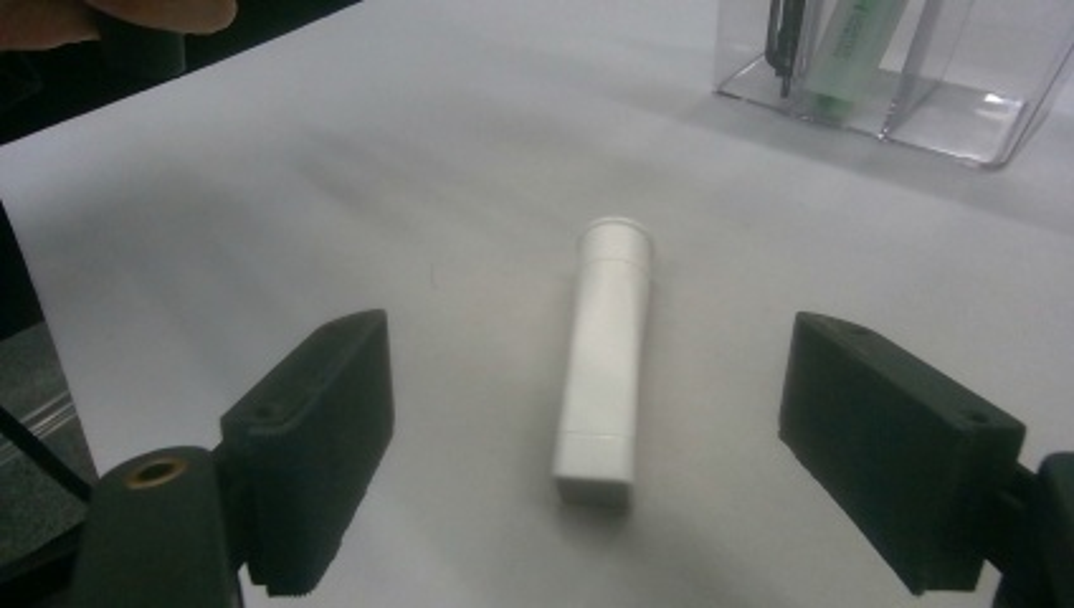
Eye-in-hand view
Q1. Guess how far the white tube at (604, 363) is from the lens. Answer in centimeters.
A1. Depth: 14.7 cm.

Q2. how wide the white tube at (604, 363) is? Answer in centimeters.
A2. The white tube at (604, 363): about 2.0 cm.

